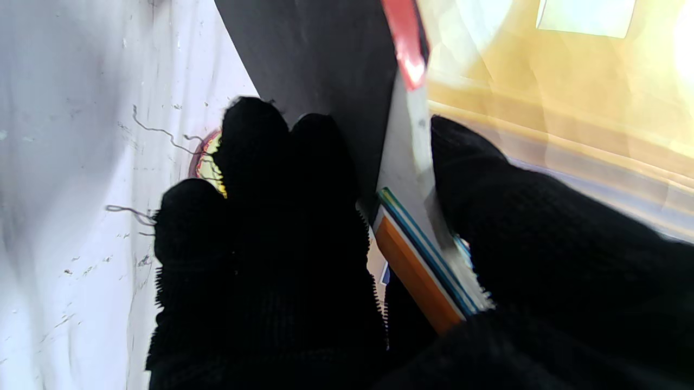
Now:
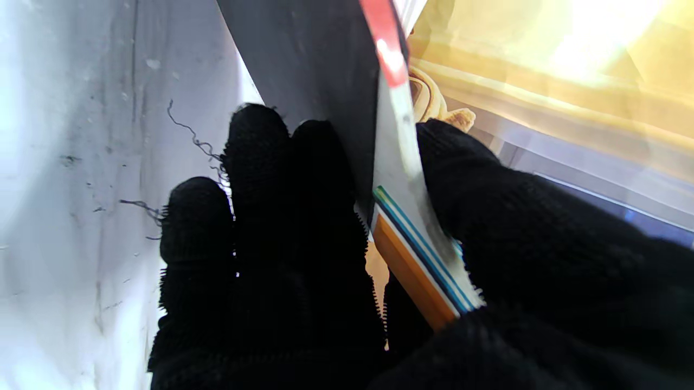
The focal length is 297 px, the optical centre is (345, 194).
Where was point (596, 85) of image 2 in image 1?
[460, 87]
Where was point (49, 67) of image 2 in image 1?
out of view
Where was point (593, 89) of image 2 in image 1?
[458, 90]
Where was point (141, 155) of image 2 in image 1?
[1, 219]
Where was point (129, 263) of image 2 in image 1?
[7, 321]
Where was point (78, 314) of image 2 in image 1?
out of view
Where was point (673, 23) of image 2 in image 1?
[513, 33]
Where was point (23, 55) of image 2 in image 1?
out of view
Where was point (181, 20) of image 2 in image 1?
[25, 88]
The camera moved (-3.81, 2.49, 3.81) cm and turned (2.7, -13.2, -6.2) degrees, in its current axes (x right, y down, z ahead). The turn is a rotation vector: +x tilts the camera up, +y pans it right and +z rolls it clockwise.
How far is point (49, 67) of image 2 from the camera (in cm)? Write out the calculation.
In image 1: out of view, so can't triangulate
Depth: about 11.1 cm
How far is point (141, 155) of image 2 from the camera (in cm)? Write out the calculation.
In image 1: (1, 219)
Lens distortion: too large to triangulate
Depth: about 15.9 cm
